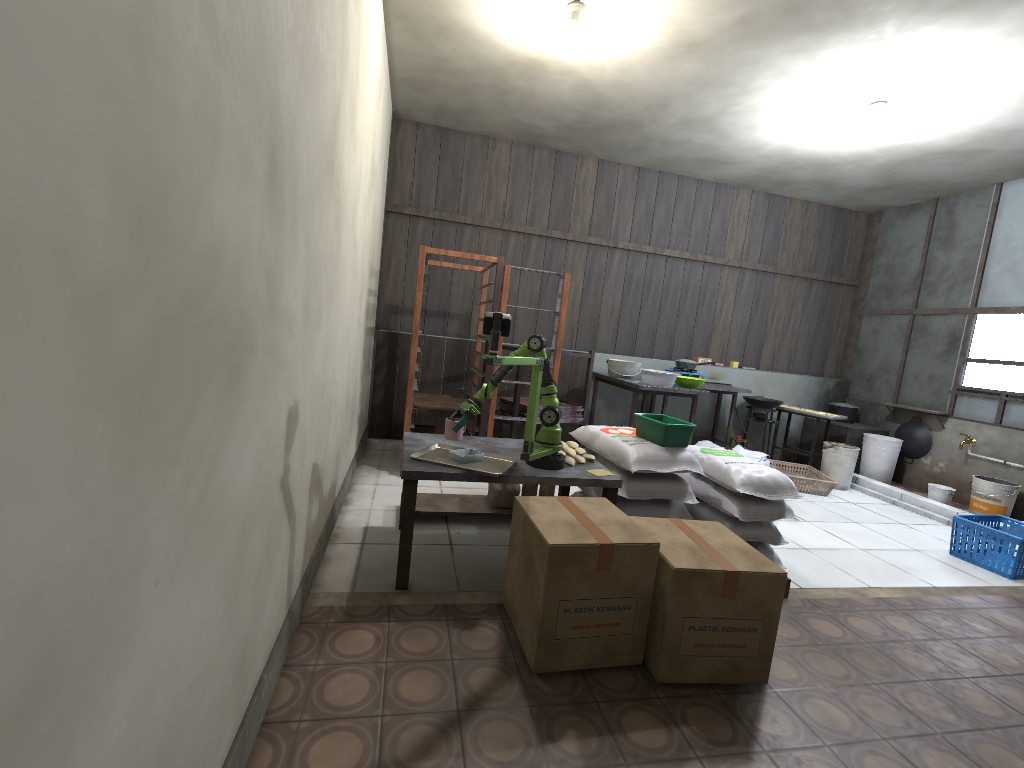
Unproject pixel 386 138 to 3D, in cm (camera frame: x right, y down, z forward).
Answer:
(-91.0, -177.9, 344.1)

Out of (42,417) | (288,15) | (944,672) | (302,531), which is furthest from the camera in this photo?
(944,672)

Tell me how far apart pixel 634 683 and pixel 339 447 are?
1.609 meters

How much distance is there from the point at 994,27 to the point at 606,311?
280.7 centimetres

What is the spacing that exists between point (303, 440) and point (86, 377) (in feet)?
3.440

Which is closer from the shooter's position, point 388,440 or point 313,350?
point 313,350

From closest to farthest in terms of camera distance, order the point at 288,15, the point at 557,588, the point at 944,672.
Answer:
the point at 288,15 < the point at 557,588 < the point at 944,672

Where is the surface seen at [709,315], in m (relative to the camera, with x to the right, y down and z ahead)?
(1.949, -0.676, 4.686)

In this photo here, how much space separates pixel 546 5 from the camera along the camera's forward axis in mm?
2361

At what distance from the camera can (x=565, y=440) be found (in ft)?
14.396

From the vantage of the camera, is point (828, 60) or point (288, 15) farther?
point (828, 60)

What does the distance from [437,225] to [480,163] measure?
25.41 inches

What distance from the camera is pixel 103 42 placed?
0.423m

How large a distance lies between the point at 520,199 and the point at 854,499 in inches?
146.29

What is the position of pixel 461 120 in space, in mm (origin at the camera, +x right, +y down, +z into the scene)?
(-403, -2105, 3793)

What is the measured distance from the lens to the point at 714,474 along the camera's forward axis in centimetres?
217.3

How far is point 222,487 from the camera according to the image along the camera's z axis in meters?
0.807

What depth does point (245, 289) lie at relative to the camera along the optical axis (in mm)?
834

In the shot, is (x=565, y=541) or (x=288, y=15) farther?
(x=565, y=541)

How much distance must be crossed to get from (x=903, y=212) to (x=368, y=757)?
595.1cm

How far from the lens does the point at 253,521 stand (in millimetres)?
1003

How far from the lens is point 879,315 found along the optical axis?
4.733 meters

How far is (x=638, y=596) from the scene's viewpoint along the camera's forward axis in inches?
59.51
